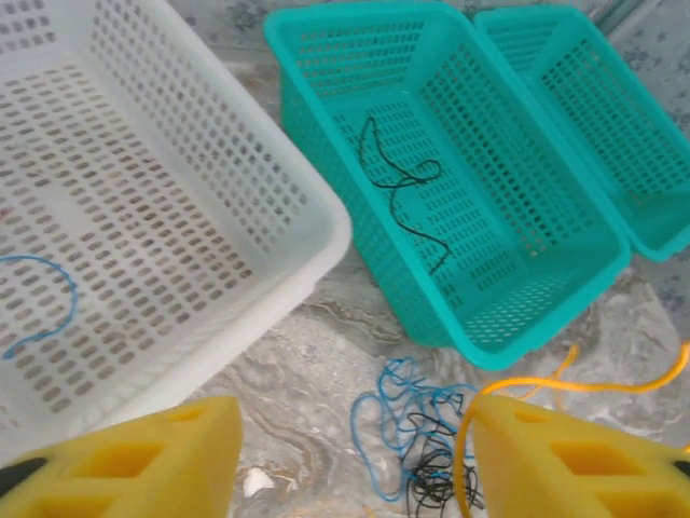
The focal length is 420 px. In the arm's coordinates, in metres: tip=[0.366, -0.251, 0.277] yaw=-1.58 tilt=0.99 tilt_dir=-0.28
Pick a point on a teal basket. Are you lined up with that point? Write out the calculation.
Teal basket: pixel (487, 243)
Where the gripper would land if it went straight down: (220, 464)
Error right in the picture ≈ 0.268 m
Error up in the picture ≈ 0.237 m
Picture right, in the arm's axes = (cos(yaw), sin(yaw)) = (cos(-1.58), sin(-1.58)) = (-0.009, -1.000)
Picture up, in the arm's axes = (-sin(yaw), cos(yaw)) = (1.000, -0.009)
Move = error right × picture right + error up × picture up = 0.268 × (-0.009, -1.000) + 0.237 × (1.000, -0.009) = (0.235, -0.270) m
Goal = tip + move = (0.366, -0.251) + (0.235, -0.270) = (0.601, -0.521) m
Distance to move = √(0.235² + (-0.270)²) = 0.358 m
Lined up (within 0.02 m)? 0.358 ≥ 0.02, so no
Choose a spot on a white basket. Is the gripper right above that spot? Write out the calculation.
White basket: pixel (149, 178)
Where the gripper would land if it went straight down: (220, 464)
Error right in the picture ≈ -0.093 m
Error up in the picture ≈ 0.220 m
Picture right, in the arm's axes = (cos(yaw), sin(yaw)) = (cos(-1.58), sin(-1.58)) = (-0.009, -1.000)
Picture up, in the arm's axes = (-sin(yaw), cos(yaw)) = (1.000, -0.009)
Move = error right × picture right + error up × picture up = -0.093 × (-0.009, -1.000) + 0.220 × (1.000, -0.009) = (0.221, 0.091) m
Goal = tip + move = (0.366, -0.251) + (0.221, 0.091) = (0.587, -0.160) m
Distance to move = √(0.221² + 0.091²) = 0.239 m
Lined up (within 0.02 m)? 0.239 ≥ 0.02, so no
